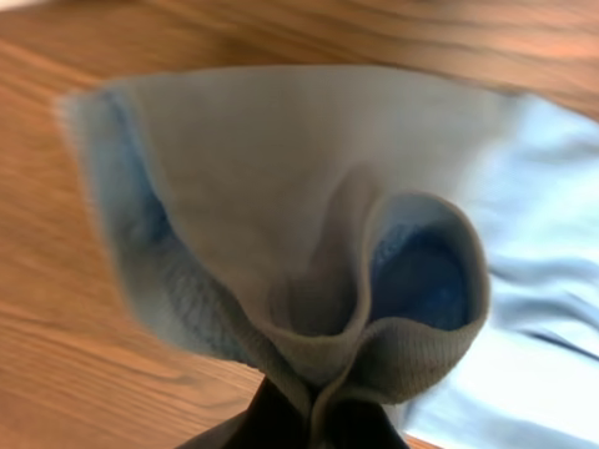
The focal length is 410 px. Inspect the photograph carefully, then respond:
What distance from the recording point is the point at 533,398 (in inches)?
8.23

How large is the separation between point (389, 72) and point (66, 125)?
162mm

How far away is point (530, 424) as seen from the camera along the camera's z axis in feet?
0.706

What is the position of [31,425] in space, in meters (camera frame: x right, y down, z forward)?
(-0.202, 0.153, 0.313)

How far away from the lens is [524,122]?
0.546 feet

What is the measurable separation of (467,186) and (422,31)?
0.226 feet

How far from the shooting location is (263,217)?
210mm

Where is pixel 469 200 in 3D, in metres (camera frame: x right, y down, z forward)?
(0.078, -0.011, 0.182)

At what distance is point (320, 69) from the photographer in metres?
0.177

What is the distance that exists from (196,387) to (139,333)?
51 millimetres

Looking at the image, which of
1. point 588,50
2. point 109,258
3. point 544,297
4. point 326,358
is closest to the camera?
point 326,358

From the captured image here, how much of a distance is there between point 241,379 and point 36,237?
0.148 meters

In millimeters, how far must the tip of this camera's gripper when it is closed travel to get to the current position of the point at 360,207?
109

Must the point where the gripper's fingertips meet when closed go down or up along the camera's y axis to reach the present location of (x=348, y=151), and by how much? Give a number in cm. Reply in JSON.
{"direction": "up", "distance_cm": 6.8}

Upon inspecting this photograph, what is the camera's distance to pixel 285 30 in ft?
0.570

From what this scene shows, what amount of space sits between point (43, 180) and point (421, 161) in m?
0.200

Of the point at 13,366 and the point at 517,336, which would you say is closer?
the point at 517,336

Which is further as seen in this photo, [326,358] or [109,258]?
[109,258]

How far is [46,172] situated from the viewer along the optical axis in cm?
22.4

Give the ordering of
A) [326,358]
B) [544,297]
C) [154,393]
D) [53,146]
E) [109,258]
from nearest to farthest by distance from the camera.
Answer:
1. [326,358]
2. [544,297]
3. [53,146]
4. [109,258]
5. [154,393]

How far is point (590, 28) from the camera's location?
151 mm

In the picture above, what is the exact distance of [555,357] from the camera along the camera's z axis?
19.9cm

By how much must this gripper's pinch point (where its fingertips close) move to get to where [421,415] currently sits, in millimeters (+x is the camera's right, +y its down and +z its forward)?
(66, 76, 133)

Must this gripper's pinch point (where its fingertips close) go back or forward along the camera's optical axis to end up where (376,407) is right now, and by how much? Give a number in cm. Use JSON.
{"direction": "back", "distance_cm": 2.9}

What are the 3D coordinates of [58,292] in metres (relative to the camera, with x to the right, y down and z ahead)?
(-0.149, 0.042, 0.256)

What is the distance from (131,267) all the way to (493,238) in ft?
0.645

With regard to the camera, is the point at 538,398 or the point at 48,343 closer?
the point at 538,398
